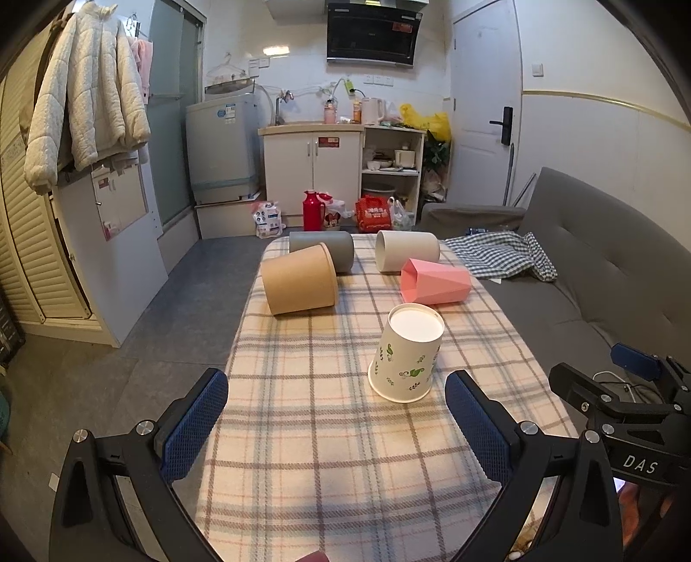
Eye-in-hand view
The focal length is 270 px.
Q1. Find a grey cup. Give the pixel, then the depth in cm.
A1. <343, 252>, 42 cm

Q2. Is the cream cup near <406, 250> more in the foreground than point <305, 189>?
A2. Yes.

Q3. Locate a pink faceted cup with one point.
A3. <434, 280>

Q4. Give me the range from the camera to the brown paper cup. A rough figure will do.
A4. 32 cm.

